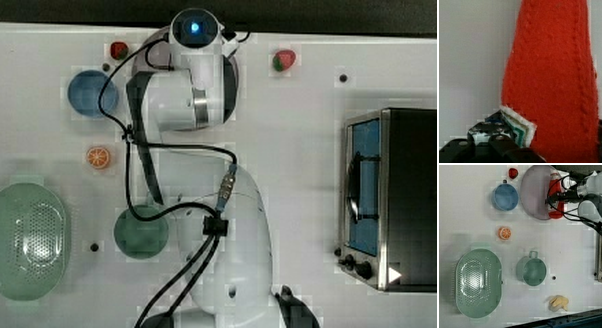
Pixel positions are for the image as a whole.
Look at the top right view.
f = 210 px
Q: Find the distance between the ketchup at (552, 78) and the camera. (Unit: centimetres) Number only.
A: 16.4
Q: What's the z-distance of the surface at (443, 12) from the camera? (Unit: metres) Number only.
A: 0.182
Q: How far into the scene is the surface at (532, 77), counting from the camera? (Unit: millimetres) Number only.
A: 164
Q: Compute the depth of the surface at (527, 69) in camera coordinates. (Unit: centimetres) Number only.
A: 16.5
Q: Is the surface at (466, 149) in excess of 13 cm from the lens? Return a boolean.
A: false
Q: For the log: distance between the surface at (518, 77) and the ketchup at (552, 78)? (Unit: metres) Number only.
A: 0.026
